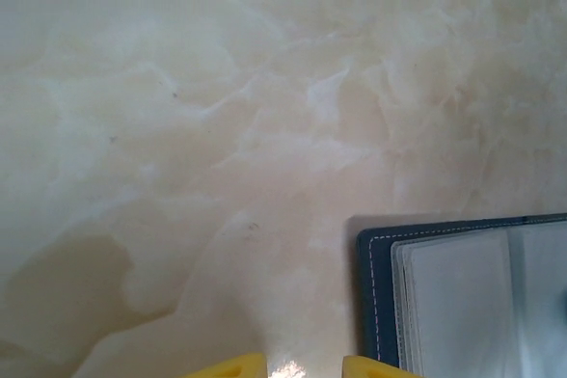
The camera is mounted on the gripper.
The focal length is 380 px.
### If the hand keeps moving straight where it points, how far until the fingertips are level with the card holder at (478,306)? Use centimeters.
Approximately 4.9cm.

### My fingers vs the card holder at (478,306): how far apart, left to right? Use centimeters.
Roughly 6.6cm right for the card holder at (478,306).

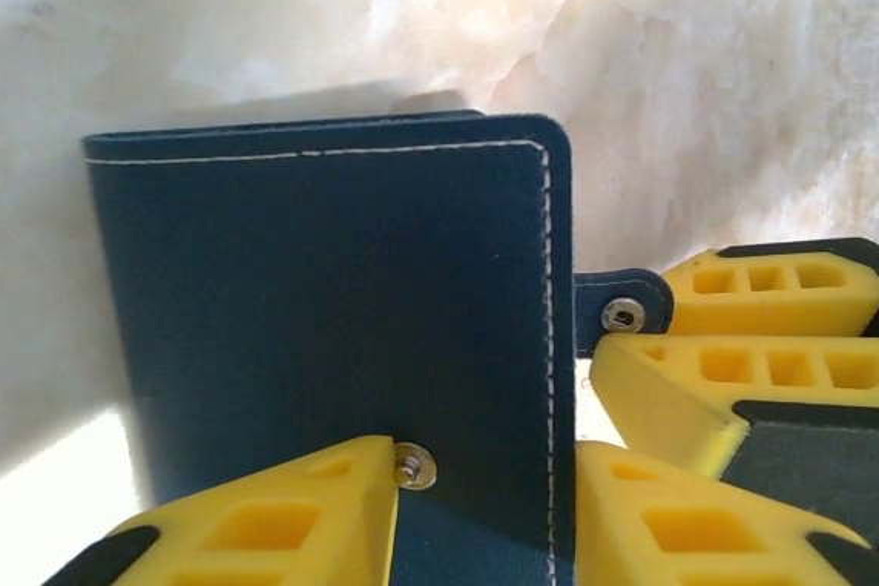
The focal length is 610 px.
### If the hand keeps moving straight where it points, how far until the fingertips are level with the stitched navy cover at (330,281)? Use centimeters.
Approximately 0.6cm.

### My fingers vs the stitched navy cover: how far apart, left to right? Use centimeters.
Roughly 2.2cm left for the stitched navy cover.

